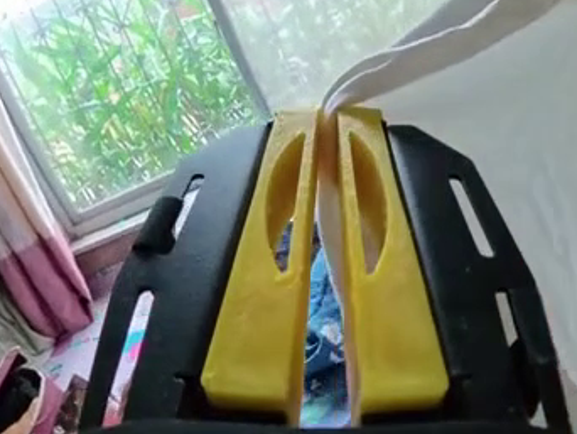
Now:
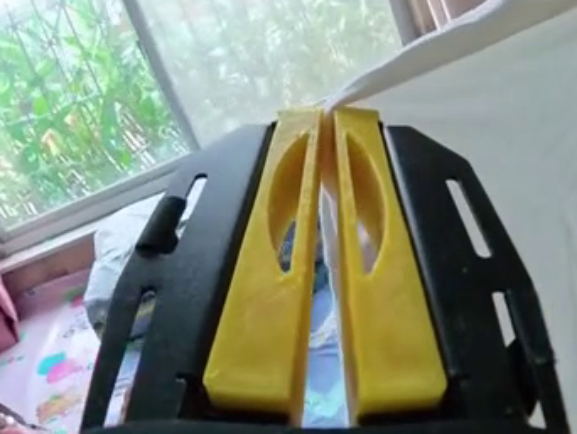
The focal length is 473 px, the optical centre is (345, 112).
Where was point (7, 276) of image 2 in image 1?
[80, 257]
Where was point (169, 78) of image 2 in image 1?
[244, 57]
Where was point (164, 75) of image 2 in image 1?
[239, 54]
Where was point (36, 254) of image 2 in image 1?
[107, 235]
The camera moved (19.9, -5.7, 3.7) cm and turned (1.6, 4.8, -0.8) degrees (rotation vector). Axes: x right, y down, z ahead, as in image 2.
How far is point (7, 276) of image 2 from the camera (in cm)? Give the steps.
Match in image 1: (80, 257)
Lens distortion: too large to triangulate
Depth ~ 222.1 cm
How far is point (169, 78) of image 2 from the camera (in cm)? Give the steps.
Match in image 1: (244, 57)
Lens distortion: too large to triangulate
Depth ~ 242.8 cm
